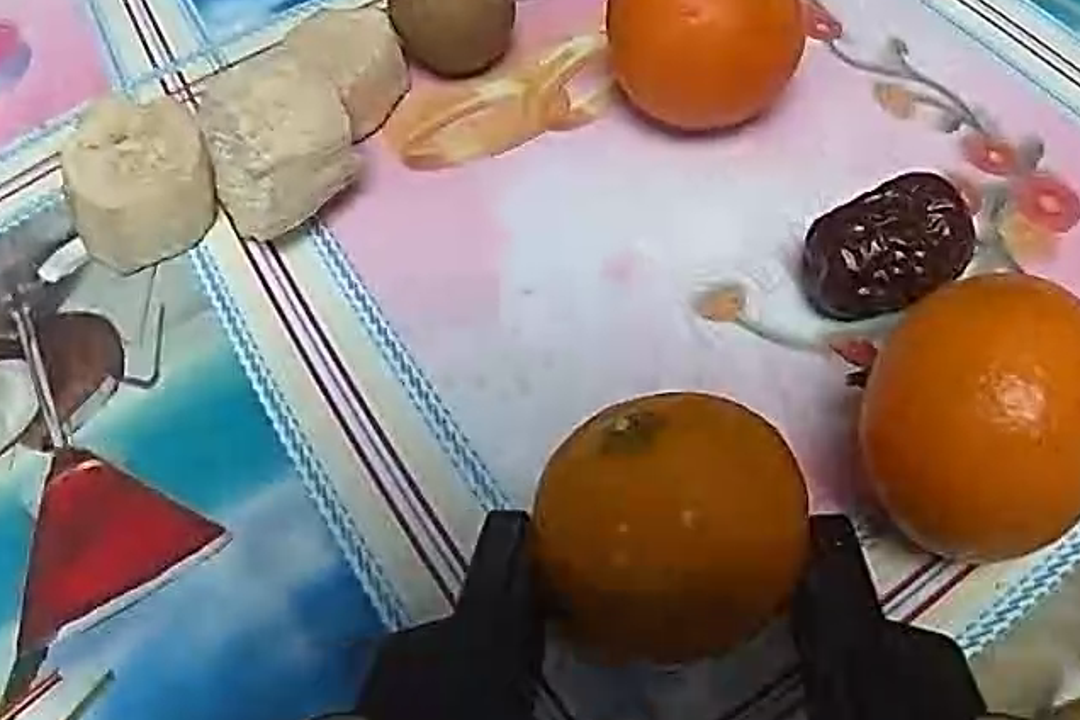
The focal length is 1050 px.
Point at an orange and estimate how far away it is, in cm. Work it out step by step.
Position in the image: (666, 517)
Endpoints: (532, 528), (807, 528)
Size in pixels = 807 - 532 = 275 px
Actual size ~ 2.9 cm
Depth = focal length * actual size / size in pixels = 1050 * 2.9 / 275 = 11.1 cm
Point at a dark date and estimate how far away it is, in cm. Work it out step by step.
Position in the image: (883, 248)
Endpoints: (803, 291), (968, 208)
Size in pixels = sqrt((968 - 803)**2 + (291 - 208)**2) = 185 px
Actual size ~ 2.6 cm
Depth = focal length * actual size / size in pixels = 1050 * 2.6 / 185 = 14.8 cm
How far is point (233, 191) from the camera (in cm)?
14.5
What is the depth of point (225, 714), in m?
0.108
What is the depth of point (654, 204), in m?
0.159
